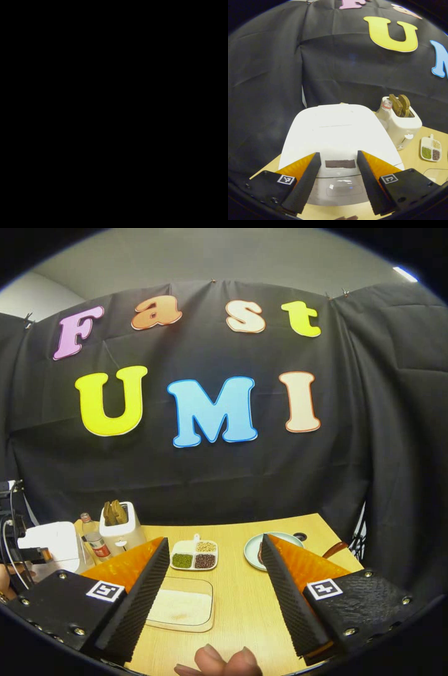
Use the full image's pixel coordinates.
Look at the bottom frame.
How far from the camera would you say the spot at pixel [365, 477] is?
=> Estimated at 0.796 m.
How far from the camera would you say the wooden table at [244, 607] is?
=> Estimated at 0.349 m.
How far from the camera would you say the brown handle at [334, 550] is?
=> Estimated at 0.520 m.
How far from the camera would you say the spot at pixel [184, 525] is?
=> Estimated at 0.823 m.
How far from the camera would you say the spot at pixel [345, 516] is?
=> Estimated at 0.838 m.
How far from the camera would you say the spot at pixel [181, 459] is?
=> Estimated at 0.771 m.
